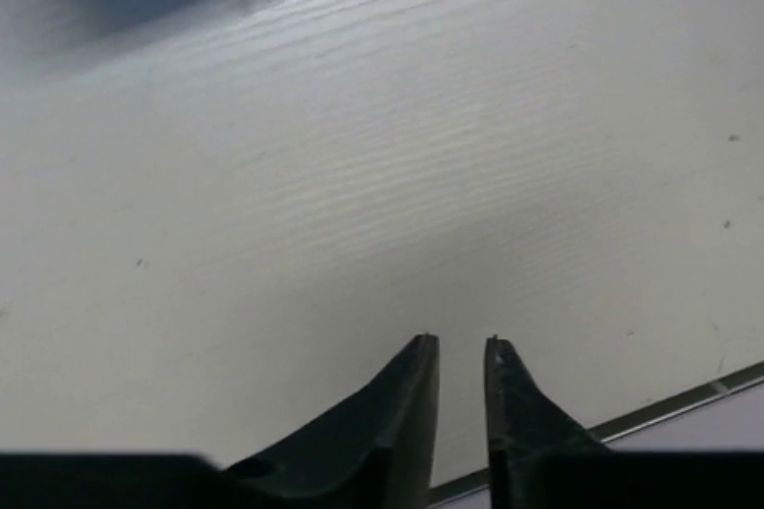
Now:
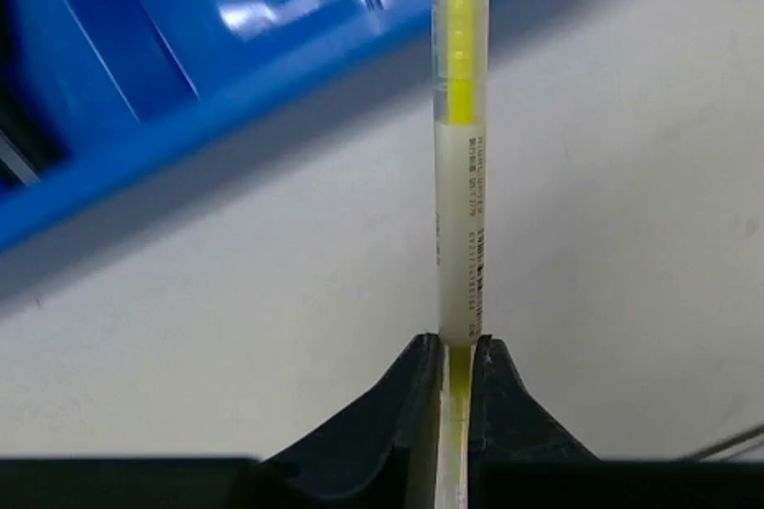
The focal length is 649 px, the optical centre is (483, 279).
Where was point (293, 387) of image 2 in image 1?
[537, 162]
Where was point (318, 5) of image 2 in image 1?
out of view
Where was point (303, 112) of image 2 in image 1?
out of view
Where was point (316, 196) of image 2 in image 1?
out of view
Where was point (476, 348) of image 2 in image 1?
on the gripper
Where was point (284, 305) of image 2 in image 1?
[548, 50]
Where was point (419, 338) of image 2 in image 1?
on the gripper
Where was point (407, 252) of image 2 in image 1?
[700, 2]
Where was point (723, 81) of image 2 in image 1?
out of view
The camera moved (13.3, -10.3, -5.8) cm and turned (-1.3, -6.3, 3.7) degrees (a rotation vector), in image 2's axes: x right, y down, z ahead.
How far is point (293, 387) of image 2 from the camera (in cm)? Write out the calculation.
Match in image 1: (537, 162)
Lens distortion: small
With the camera's turn undone = (537, 162) rotated by (1.3, 6.3, -3.7) degrees = (602, 139)
Disparity in x = 602 - 293 = 309 px
Pixels from centre = 602 - 483 = 119 px
Depth = (focal length * move right - pixels from centre * move ahead) / disparity = (649 * 13.3 - 119 * (-5.8)) / 309 = (8631.7 - (-690.2)) / 309 = 9321.9 / 309 = 30.2 cm
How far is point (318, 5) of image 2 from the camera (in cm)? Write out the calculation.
Match in image 1: out of view, so can't triangulate
Estimated depth ≈ 24.8 cm
